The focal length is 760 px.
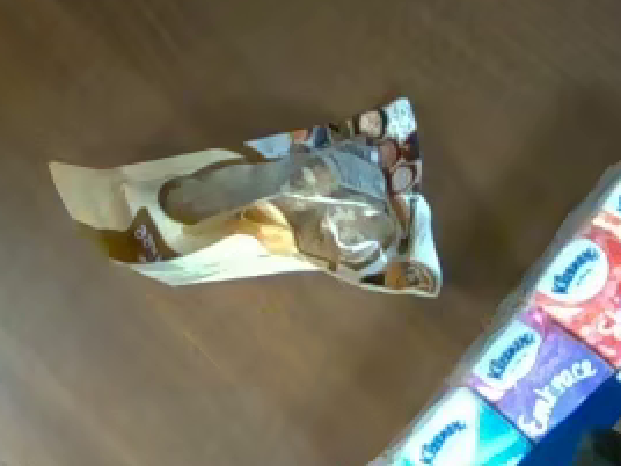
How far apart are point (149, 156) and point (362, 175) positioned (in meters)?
0.13

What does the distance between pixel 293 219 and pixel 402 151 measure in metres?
0.09

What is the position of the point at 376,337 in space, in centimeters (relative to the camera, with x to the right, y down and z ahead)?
(3.6, 6.1, 45.2)

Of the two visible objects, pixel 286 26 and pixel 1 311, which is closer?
pixel 1 311

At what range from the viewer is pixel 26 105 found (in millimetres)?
463

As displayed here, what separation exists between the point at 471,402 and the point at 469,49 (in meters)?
0.22

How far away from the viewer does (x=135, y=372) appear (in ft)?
1.44

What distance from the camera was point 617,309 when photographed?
402mm

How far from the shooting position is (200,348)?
443 millimetres

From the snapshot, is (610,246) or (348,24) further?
(348,24)

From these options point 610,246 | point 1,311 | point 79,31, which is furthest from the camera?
point 79,31

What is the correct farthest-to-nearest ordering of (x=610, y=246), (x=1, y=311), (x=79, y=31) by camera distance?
(x=79, y=31) → (x=1, y=311) → (x=610, y=246)

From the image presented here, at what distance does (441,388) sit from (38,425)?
231 millimetres

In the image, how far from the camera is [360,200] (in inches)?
16.27

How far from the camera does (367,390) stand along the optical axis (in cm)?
44.6

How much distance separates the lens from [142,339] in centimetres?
44.2

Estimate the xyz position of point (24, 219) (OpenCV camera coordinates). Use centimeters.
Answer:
(-17.9, -0.8, 44.9)

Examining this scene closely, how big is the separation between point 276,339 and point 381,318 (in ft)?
0.20

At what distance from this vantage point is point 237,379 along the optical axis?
0.44 meters

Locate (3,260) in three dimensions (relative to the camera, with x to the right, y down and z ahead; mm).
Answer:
(-190, 18, 444)

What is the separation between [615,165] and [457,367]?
14.1cm

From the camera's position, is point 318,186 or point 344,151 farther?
point 344,151

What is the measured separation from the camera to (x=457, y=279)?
46.2 centimetres
